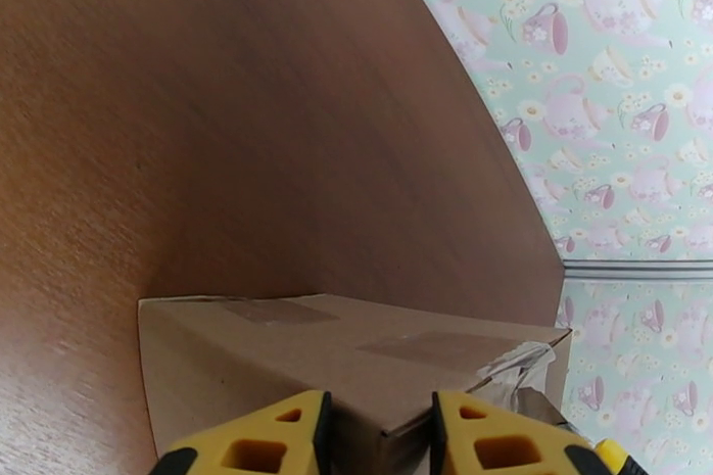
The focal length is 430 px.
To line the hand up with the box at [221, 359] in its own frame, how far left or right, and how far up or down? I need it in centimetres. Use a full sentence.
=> The in-plane displacement from the gripper axis to the box at [221, 359] amounts to 5.7 cm to the left and 2.5 cm down.
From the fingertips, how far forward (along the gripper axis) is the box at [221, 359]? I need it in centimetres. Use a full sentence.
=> Counting only the direction the gripper points, the box at [221, 359] is ahead of the jaw tips by 3.1 cm.
